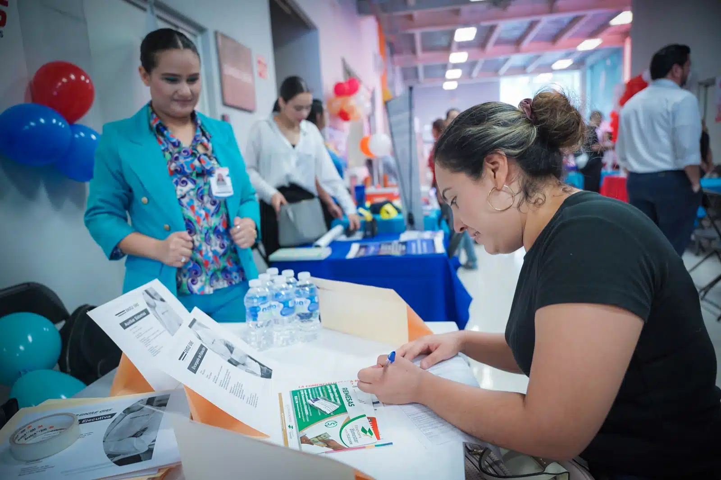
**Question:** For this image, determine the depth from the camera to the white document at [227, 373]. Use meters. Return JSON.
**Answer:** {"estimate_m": 0.921}

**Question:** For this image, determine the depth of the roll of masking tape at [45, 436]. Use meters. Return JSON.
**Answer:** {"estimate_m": 0.807}

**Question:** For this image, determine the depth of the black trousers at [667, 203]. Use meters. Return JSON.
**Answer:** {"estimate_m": 2.707}

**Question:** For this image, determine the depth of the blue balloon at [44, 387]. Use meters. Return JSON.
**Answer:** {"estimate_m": 1.299}

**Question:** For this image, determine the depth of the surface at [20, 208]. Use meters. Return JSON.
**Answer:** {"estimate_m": 1.620}

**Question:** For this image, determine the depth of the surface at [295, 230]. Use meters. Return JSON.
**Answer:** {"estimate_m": 2.219}

